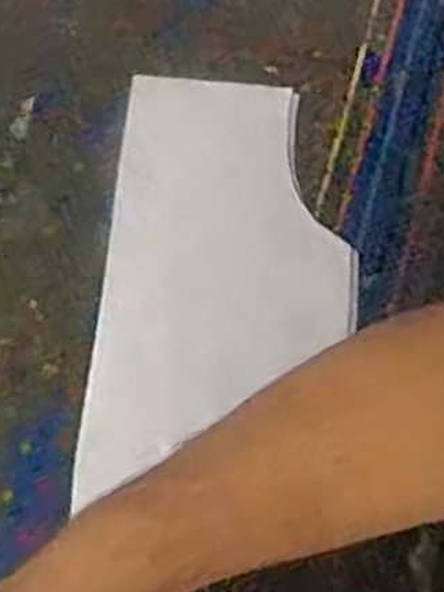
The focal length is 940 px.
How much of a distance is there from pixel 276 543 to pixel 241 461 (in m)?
0.036

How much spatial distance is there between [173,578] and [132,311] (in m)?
0.218

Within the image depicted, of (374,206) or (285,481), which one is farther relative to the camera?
(374,206)

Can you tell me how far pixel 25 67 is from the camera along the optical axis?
65.3 centimetres

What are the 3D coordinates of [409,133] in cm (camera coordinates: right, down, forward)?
(12.7, -11.2, 65.1)

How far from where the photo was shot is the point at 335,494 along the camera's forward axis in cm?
40.3

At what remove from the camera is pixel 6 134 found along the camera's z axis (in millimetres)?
632

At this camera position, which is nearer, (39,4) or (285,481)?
(285,481)

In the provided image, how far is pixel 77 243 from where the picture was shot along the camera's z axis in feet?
1.971

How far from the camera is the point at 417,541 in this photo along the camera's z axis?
56.3 centimetres

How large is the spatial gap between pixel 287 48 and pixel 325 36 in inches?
1.19

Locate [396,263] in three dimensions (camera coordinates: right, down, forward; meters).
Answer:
(0.113, -0.022, 0.621)

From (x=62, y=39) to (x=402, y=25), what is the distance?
24.6cm

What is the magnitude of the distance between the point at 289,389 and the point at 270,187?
0.236 meters

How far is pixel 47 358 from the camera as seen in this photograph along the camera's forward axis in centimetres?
57.6

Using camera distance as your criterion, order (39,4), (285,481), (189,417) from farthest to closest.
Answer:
(39,4) → (189,417) → (285,481)

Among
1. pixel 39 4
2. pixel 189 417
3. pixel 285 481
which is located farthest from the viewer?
pixel 39 4

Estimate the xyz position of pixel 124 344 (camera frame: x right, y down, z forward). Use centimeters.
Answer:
(-6.1, 3.0, 58.4)

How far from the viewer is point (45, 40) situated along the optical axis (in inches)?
26.07

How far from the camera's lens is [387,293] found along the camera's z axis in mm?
616

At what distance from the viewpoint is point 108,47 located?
664mm

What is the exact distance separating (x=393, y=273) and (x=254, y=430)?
0.792ft
